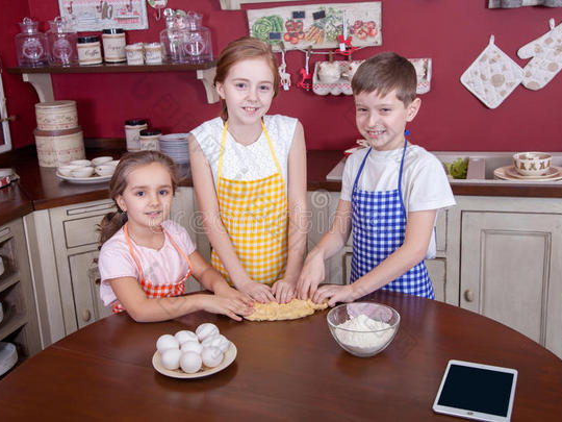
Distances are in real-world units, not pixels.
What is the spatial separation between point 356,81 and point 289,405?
0.86m

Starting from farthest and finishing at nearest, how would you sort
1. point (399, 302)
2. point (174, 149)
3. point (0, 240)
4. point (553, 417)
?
point (174, 149)
point (0, 240)
point (399, 302)
point (553, 417)

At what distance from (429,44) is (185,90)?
115 centimetres

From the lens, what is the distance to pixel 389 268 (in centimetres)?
151

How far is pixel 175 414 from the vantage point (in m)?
1.05

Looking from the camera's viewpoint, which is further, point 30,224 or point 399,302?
point 30,224

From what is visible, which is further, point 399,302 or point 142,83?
point 142,83

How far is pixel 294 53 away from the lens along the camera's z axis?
2798mm

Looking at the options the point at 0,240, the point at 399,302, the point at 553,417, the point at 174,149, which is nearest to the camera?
the point at 553,417

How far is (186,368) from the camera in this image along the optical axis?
1144mm

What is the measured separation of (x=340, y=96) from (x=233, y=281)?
1.36 metres

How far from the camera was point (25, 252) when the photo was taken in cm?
227

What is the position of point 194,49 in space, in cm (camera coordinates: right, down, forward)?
(-38, -71, 273)

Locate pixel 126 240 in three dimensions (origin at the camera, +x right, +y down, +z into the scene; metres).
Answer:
(-0.40, 0.08, 1.62)

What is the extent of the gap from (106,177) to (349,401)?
1.74 m

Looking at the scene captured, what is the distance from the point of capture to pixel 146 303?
1.42m

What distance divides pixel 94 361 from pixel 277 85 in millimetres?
906

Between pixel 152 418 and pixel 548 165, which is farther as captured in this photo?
pixel 548 165

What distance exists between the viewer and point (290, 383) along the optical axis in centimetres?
112

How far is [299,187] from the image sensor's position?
1863mm

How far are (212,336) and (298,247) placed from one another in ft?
2.09

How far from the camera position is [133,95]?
307 centimetres

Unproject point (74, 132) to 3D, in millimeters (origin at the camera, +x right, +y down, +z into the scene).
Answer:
(-946, -358, 2842)
